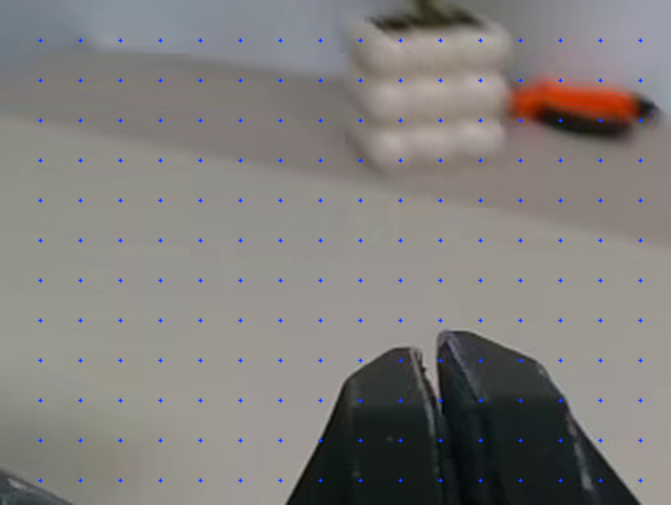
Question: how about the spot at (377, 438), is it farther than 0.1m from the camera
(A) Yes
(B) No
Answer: (B)

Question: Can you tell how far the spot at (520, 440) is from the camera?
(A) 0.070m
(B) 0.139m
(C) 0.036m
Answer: (A)

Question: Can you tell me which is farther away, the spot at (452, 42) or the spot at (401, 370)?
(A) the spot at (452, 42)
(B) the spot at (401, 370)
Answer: (A)

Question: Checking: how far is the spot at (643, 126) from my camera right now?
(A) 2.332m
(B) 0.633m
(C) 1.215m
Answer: (B)

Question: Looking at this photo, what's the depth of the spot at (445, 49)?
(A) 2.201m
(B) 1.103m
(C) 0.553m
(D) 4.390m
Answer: (C)

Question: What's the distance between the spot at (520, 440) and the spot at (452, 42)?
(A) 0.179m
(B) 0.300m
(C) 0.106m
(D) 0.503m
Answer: (D)

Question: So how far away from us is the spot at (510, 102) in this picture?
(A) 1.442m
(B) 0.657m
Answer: (B)

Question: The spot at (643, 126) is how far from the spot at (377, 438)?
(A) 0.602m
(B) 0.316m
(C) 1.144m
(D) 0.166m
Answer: (A)

